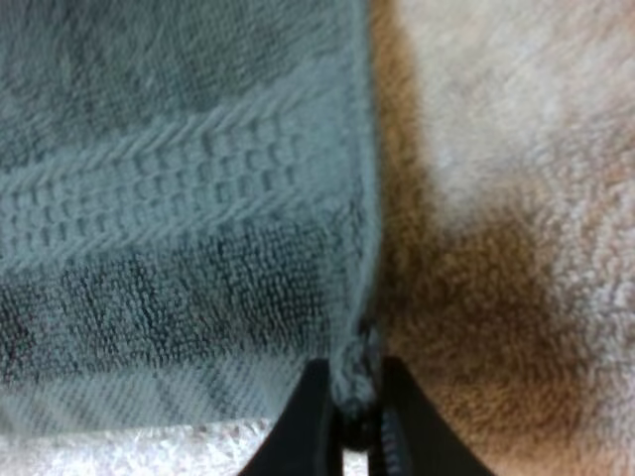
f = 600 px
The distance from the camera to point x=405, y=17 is 12.2 centimeters.
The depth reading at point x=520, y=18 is 11.4 centimeters.
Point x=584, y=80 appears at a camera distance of 11.3 centimeters.
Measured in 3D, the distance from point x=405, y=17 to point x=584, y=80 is 3.7 centimeters.
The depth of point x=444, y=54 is 12.0 centimeters.
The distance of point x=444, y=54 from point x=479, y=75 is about 0.8 centimeters.
